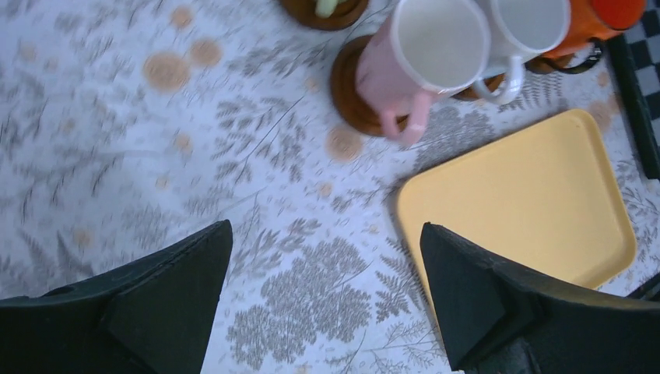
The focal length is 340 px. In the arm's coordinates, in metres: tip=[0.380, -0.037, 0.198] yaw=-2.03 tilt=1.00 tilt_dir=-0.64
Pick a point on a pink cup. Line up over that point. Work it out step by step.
Pink cup: at (381, 78)
Where the gripper would land: (280, 228)
Error right in the picture ≈ 0.073 m
Error up in the picture ≈ 0.124 m
Picture right, in the arm's axes = (cos(yaw), sin(yaw)) = (cos(-2.03), sin(-2.03)) = (-0.443, -0.896)
Picture up, in the arm's axes = (-sin(yaw), cos(yaw)) = (0.896, -0.443)
Move = error right × picture right + error up × picture up = 0.073 × (-0.443, -0.896) + 0.124 × (0.896, -0.443) = (0.079, -0.120) m
Goal = tip + move = (0.380, -0.037) + (0.079, -0.120) = (0.459, -0.157) m
Length of the move = √(0.079² + (-0.120)²) = 0.144 m
Lined up before moving (within 0.02 m)? 0.144 ≥ 0.02, so no
